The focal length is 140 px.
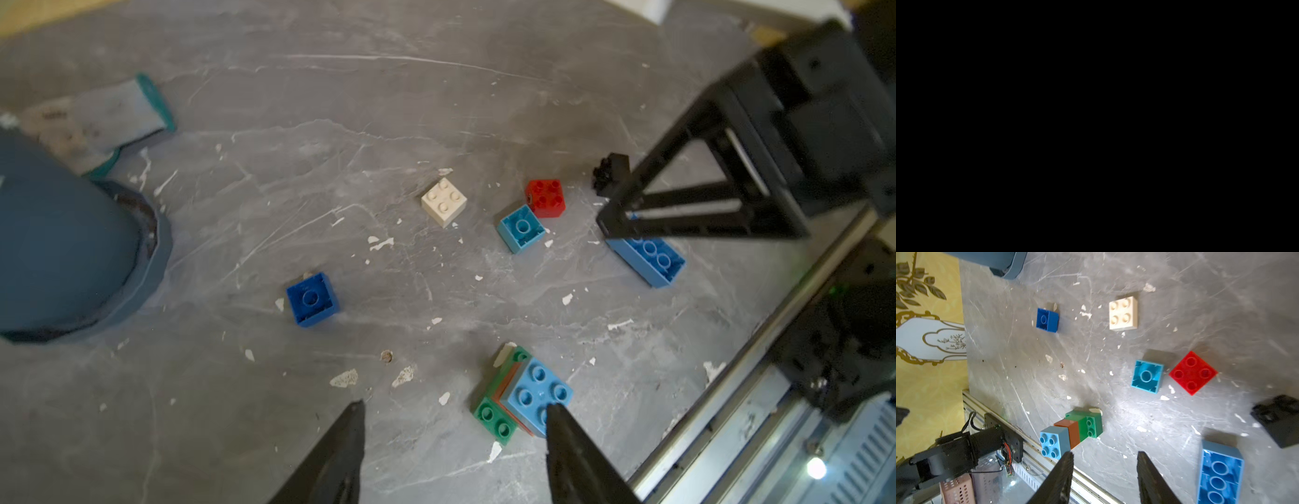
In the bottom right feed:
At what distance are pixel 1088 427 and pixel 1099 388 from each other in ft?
0.20

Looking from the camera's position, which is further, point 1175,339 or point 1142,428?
point 1142,428

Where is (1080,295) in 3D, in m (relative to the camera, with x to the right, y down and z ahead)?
(-0.034, -0.125, 0.229)

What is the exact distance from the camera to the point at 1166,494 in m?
0.06

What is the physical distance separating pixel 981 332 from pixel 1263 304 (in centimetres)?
58.3

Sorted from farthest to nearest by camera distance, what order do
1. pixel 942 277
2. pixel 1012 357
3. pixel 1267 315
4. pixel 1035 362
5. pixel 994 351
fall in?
pixel 942 277 > pixel 994 351 > pixel 1012 357 > pixel 1035 362 > pixel 1267 315

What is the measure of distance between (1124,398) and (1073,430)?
0.09 meters

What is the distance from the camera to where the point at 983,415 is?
46.6cm

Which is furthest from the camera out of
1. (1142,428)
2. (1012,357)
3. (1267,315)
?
(1012,357)

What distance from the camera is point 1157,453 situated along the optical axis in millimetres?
193

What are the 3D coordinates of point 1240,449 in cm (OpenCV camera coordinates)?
(14.6, 7.0, 14.9)

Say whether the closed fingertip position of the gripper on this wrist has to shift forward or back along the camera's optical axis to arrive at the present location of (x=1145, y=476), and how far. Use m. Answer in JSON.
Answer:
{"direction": "back", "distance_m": 0.020}

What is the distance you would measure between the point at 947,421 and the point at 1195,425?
799 mm

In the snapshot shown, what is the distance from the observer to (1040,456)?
32.7cm

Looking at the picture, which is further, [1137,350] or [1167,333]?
[1137,350]

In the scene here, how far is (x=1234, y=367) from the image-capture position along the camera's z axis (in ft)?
0.47

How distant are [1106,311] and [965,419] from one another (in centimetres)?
71.7

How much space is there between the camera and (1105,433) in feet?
0.76

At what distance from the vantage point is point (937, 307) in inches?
17.81

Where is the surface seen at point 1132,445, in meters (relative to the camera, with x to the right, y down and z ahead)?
(0.045, 0.093, 0.211)

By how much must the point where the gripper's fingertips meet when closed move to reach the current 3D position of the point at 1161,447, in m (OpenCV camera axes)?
(0.079, 0.035, 0.094)

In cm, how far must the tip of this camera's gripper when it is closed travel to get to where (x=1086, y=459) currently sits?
18.8

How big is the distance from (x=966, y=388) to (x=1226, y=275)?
794mm

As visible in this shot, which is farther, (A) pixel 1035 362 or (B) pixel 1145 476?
(A) pixel 1035 362

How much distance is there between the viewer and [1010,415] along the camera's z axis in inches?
15.10

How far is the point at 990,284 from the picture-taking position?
36.1cm

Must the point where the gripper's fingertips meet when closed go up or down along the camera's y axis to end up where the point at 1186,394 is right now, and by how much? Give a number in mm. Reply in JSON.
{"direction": "up", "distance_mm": 33}
